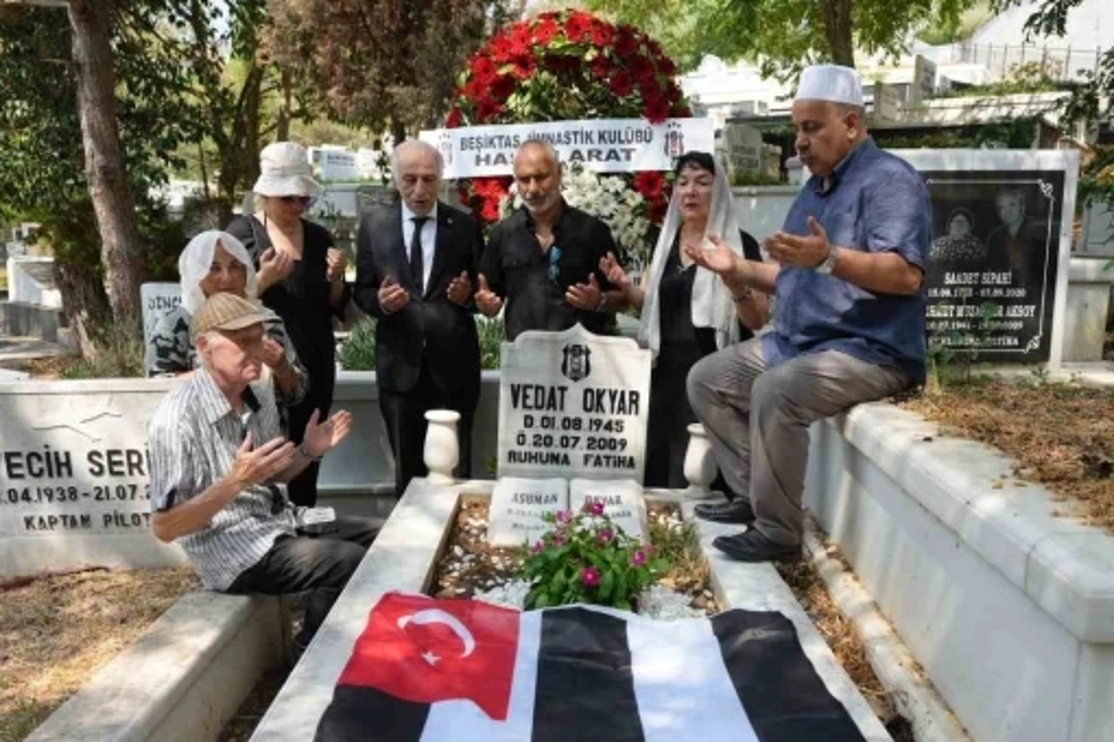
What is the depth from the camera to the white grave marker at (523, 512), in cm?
436.3
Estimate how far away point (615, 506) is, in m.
4.359
